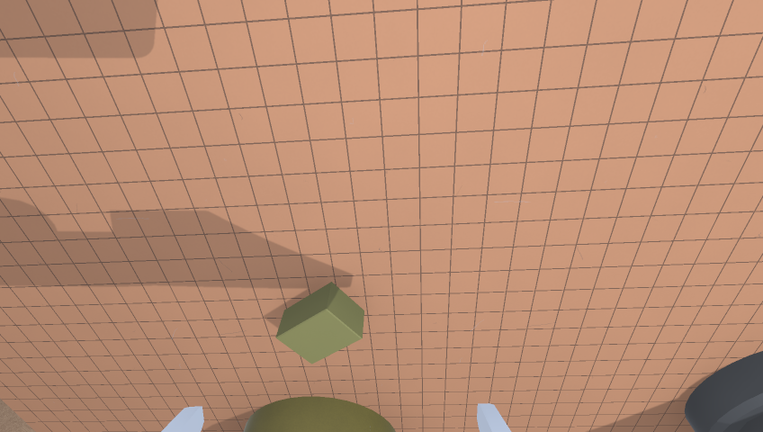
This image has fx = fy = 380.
the block separation from fingertips (millimeters): 62
the surface at (622, 430) distance to camera (millimeters): 229
the surface at (639, 199) left-right offset from the jaws (millimeters; use signs: + is right): 108
tool tip to the surface at (639, 199) along axis (millimeters): 53
